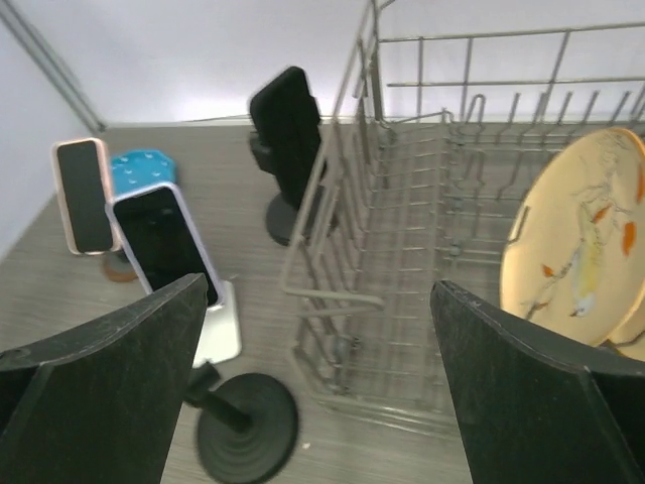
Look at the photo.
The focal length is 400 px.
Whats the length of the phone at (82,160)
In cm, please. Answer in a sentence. It's 15.0 cm long.
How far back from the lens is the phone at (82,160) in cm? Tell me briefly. Roughly 50.7 cm from the viewpoint.
